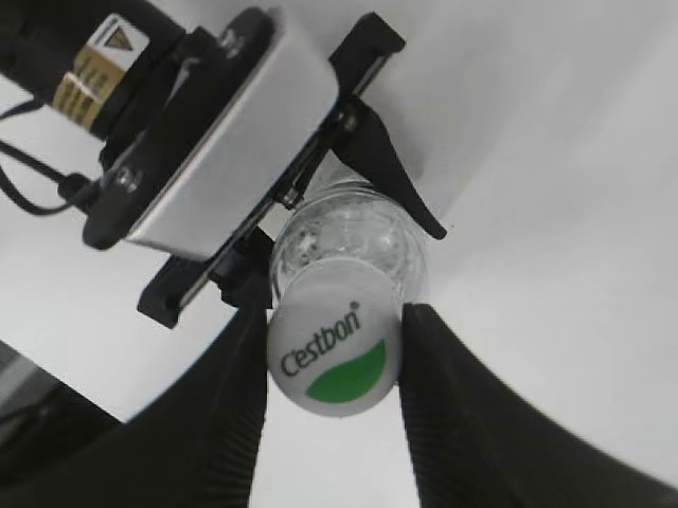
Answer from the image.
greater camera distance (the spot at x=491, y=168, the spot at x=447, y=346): spot at x=491, y=168
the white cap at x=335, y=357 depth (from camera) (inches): 4.4
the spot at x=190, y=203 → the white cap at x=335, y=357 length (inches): 2.0
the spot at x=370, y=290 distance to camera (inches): 4.5
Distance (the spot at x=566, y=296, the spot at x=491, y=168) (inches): 3.5
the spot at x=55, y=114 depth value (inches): 11.4
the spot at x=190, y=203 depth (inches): 5.0
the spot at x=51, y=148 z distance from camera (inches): 11.6
